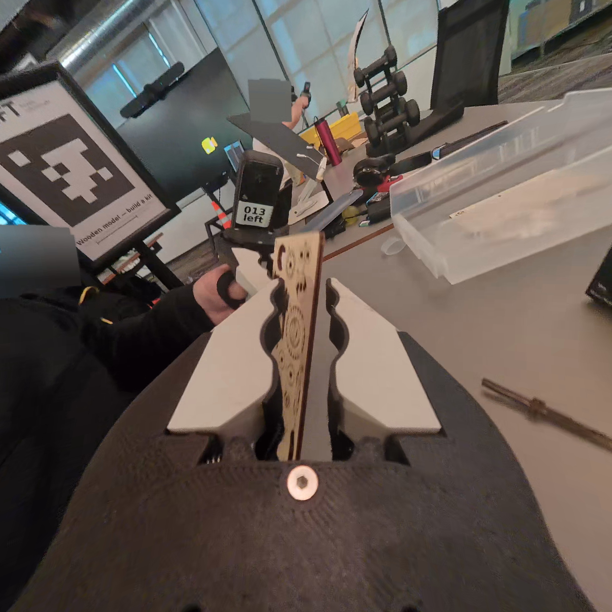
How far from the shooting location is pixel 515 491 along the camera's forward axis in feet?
0.171

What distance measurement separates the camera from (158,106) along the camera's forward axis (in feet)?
9.559

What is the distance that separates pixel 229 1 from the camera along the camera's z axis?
350.1cm

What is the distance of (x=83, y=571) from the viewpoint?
39 mm

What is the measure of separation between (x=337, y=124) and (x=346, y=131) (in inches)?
2.48

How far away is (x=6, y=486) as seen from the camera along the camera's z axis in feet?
0.573

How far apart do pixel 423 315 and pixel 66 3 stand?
5.004 meters

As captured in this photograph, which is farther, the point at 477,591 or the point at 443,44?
the point at 443,44

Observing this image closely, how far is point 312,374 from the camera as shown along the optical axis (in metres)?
0.359

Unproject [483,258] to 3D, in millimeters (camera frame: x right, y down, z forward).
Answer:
(227, -61, 329)

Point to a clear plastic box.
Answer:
(496, 198)

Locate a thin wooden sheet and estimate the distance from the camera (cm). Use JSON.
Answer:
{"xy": [299, 331], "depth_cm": 16.3}

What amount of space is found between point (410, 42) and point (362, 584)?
5.656 metres

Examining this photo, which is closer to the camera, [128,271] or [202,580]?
[202,580]

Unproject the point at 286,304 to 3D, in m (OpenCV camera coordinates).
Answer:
(-0.015, -0.001, 0.191)

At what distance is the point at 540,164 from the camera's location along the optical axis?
1.420 ft

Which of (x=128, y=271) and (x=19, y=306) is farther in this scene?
(x=128, y=271)

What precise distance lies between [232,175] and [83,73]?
2.536 meters

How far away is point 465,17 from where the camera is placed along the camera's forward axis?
3.604 feet
